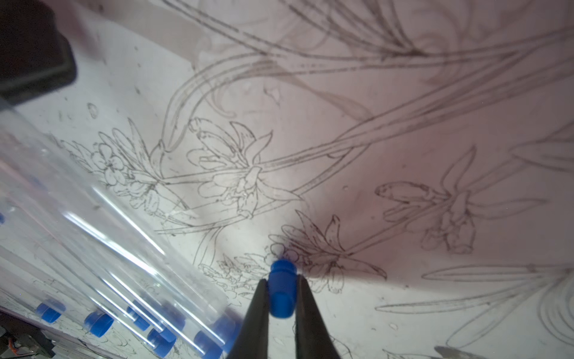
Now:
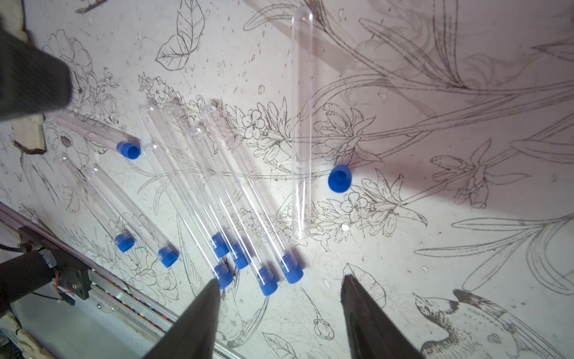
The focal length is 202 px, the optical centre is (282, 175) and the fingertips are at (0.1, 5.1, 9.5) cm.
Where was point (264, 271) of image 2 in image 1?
[201, 337]
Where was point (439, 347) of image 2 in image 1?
out of view
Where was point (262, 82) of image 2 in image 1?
[88, 97]
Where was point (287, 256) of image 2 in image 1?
[223, 318]
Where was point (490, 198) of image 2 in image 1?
[478, 239]
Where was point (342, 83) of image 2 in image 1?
[202, 81]
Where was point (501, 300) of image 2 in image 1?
[500, 356]
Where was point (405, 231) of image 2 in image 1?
[358, 286]
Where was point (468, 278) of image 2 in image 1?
[452, 335]
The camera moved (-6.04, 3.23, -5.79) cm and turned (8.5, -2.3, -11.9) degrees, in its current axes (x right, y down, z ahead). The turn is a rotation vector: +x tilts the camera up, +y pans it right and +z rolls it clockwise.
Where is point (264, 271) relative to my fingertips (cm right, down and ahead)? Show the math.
Match in image 1: (201, 337)
Lens distortion: small
With the camera's turn undone = (201, 337) rotated by (-8.5, 2.3, 11.9) degrees = (161, 366)
Shift in x = 161 - 264 = -103 px
Pixels from centre = 161 - 282 = -121 px
Depth = (focal length * move right - pixels from centre * move ahead) / shift = (202 * (-6.04) - (-121) * (-5.79)) / (-103) = (-1220.08 - 700.59) / (-103) = -1920.67 / (-103) = 18.6 cm
Right of the camera: about -1.7 cm
Down from the camera: about 8.3 cm
Offset = (right, down, depth) - fingertips = (-1.7, 8.3, 18.6) - (0.1, 5.1, 9.5) = (-1.8, 3.2, 9.1) cm
If I closed now, would that point be between the fingertips? no
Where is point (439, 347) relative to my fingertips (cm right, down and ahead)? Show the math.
Match in image 1: out of view, so can't triangulate
Estimated depth: about 15.4 cm
Right of the camera: about 12.1 cm
Down from the camera: about 12.2 cm
Offset = (right, down, depth) - fingertips = (12.1, 12.2, 15.4) - (0.1, 5.1, 9.5) = (12.0, 7.1, 5.9) cm
If I closed now, would that point be between the fingertips? no
